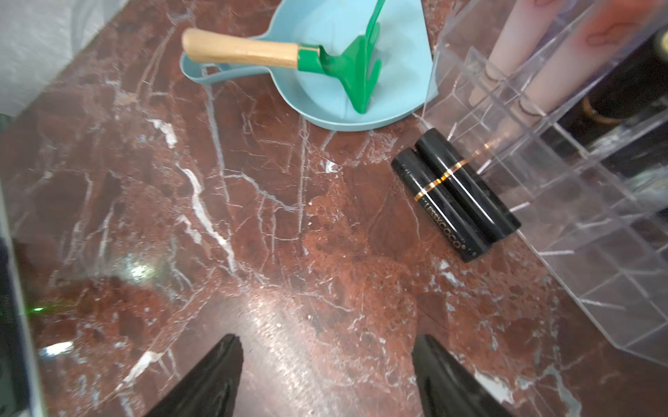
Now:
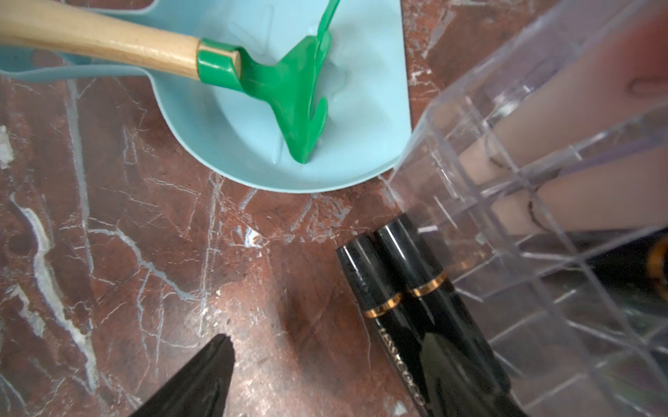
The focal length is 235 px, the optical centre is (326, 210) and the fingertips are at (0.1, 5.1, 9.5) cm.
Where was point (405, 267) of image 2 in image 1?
[438, 160]
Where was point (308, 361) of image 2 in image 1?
[374, 239]
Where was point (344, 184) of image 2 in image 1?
[391, 120]
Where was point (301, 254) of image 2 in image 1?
[365, 172]
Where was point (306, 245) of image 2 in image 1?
[368, 166]
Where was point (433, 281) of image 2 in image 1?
[458, 163]
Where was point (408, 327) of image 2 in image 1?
[444, 198]
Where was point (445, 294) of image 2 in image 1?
[467, 172]
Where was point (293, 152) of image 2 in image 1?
[355, 106]
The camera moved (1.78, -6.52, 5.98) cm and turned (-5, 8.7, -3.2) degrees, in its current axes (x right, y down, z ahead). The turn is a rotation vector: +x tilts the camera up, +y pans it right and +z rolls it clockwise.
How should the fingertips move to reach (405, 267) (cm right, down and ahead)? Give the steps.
In image 1: (438, 160)
Lens distortion: small
Corrected for the turn = (438, 160) rotated by (5, -8.7, 3.2) degrees = (402, 147)
Shift in y = 147 − 267 = -120 px
Pixels from centre = 147 − 210 = -63 px
Depth = (focal length × move down − pixels from centre × move ahead) ÷ shift = (235 × (-6.52) − (-63) × 5.98) ÷ (-120) = (-1532.2 − (-376.74)) ÷ (-120) = -1155.46 ÷ (-120) = 9.6 cm
Right of the camera = (x − centre x) × depth ÷ focal length = (405 − 326) × 9.6 ÷ 235 = 3.2 cm
Down from the camera = (y − centre y) × depth ÷ focal length = (267 − 210) × 9.6 ÷ 235 = 2.3 cm
Offset = (right, down, depth) − fingertips = (3.2, 2.3, 9.6) − (0.1, 5.1, 9.5) = (3.1, -2.8, 0.1) cm
If I closed now, would that point be between the fingertips? no
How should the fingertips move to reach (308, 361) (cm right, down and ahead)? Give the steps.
In image 1: (374, 239)
Lens distortion: small
Corrected for the turn = (374, 239) rotated by (5, -8.7, 3.2) degrees = (336, 220)
Shift in y = 220 − 361 = -141 px
Pixels from centre = 220 − 210 = 10 px
Depth = (focal length × move down − pixels from centre × move ahead) ÷ shift = (235 × (-6.52) − 10 × 5.98) ÷ (-141) = (-1532.2 − 59.8) ÷ (-141) = -1592 ÷ (-141) = 11.3 cm
Right of the camera ≈ -0.9 cm
Down from the camera ≈ 6.8 cm
Offset = (right, down, depth) − fingertips = (-0.9, 6.8, 11.3) − (0.1, 5.1, 9.5) = (-1.0, 1.7, 1.8) cm
If I closed now, would that point be between the fingertips? no
